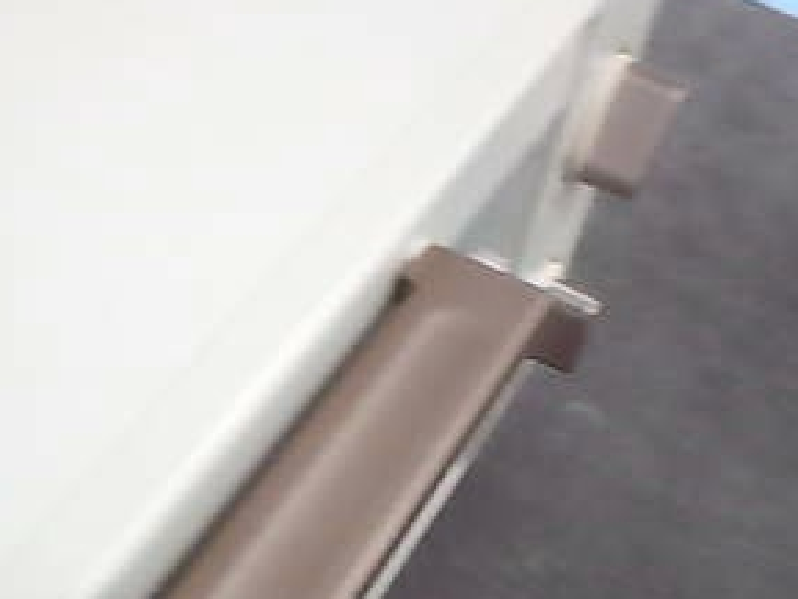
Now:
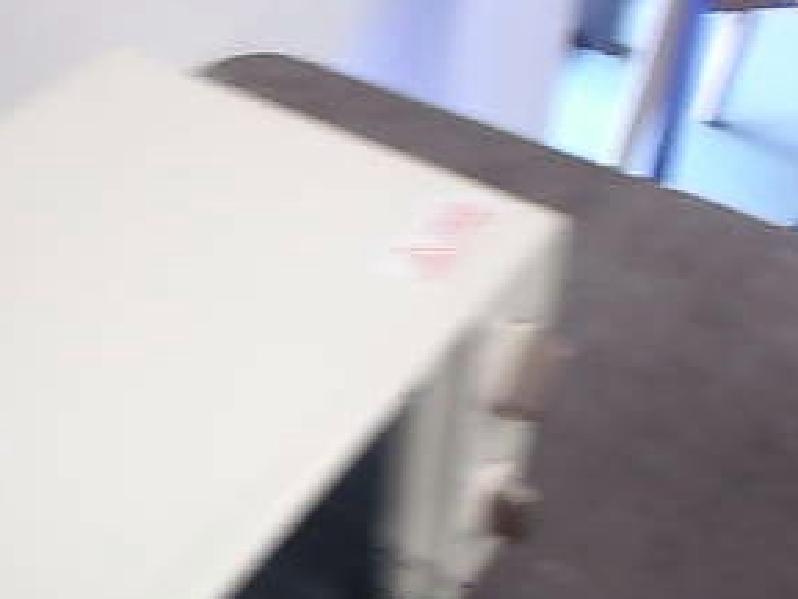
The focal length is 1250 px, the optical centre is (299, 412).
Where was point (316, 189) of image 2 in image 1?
out of view
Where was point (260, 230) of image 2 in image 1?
out of view
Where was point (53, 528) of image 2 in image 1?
out of view
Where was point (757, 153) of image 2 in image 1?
hidden
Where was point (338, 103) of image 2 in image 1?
out of view
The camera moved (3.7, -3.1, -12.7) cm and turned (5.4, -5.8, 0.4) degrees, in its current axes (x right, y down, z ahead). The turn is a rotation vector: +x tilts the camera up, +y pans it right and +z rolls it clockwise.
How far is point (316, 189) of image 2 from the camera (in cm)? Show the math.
In image 1: out of view, so can't triangulate
Estimated depth ≈ 44.4 cm
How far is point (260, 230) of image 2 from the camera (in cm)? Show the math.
In image 1: out of view, so can't triangulate
Estimated depth ≈ 42.7 cm
